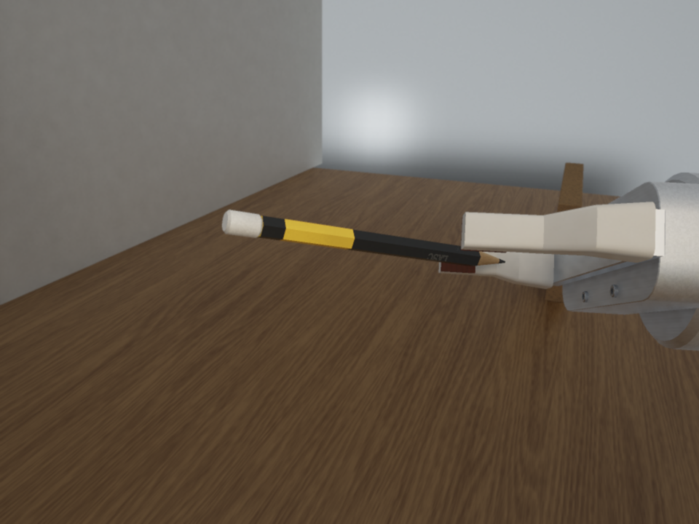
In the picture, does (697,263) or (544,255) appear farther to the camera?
(544,255)

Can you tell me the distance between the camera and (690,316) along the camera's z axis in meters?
0.235

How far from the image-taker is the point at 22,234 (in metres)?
2.566

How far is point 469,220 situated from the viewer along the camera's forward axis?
21.7 cm

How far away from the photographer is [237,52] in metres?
3.770

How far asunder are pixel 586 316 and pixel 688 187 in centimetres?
245.3

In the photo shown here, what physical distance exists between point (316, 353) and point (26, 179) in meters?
1.404

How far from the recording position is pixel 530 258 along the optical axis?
0.309 m

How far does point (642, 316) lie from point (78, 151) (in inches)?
112.90

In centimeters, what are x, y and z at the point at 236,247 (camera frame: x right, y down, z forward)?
(-57.8, -7.6, 320.7)

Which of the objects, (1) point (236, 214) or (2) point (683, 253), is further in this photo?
(1) point (236, 214)

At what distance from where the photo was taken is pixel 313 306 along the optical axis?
2.558 m

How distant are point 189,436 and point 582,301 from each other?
163.5 cm

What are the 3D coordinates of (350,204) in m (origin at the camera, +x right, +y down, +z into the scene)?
(0.007, -0.368, 3.992)

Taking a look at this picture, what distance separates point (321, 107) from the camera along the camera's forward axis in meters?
4.948

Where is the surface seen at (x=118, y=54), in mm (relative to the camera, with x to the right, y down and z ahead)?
(-1066, -959, 2898)

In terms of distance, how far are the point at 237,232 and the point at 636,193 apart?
0.479 ft

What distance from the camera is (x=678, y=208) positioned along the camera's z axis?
207 millimetres

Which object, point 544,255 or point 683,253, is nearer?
point 683,253

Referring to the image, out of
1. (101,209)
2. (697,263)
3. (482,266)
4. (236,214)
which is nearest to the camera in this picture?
(697,263)

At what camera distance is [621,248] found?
0.197m

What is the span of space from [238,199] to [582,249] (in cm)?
393.4

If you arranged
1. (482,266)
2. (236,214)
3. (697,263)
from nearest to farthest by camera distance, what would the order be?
1. (697,263)
2. (236,214)
3. (482,266)
